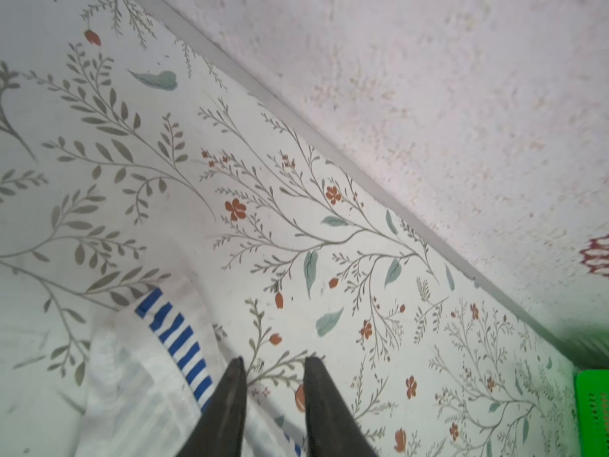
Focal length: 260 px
the point at column 551, row 363 distance from lens:
0.37 metres.
farther from viewpoint the point at column 224, row 366 vs the point at column 505, row 56:
The point at column 505, row 56.
lens-to-point at column 77, row 435 distance:
0.10 metres.
the point at column 491, row 127 camera depth:
0.21 metres.
3D dist the point at column 145, row 336 to the point at column 491, row 127:
0.27 metres.
sensor-to-point at column 96, row 95 distance:
0.13 metres.
